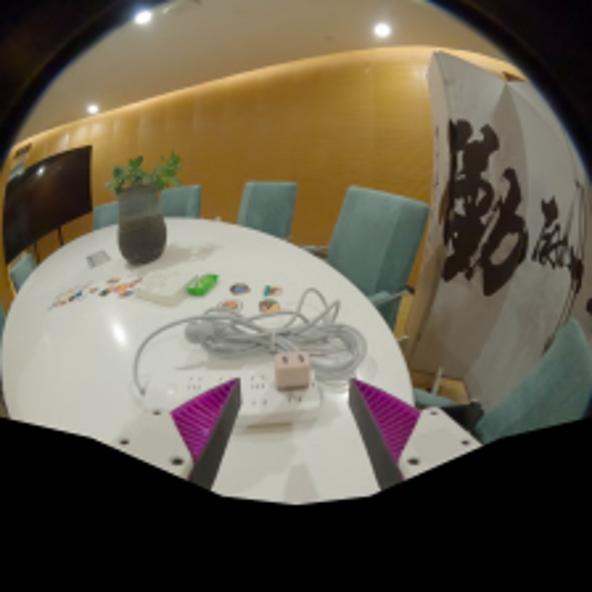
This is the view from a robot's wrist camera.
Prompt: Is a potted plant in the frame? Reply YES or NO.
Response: YES

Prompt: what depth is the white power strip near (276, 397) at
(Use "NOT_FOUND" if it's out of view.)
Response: about 25.6 cm

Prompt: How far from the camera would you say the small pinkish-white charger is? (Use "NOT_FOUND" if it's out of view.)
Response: about 25.1 cm

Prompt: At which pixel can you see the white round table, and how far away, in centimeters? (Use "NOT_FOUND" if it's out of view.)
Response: (107, 358), 30.5 cm

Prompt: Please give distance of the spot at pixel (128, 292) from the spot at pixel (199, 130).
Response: about 323.3 cm

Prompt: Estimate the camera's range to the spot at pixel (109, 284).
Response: about 55.6 cm

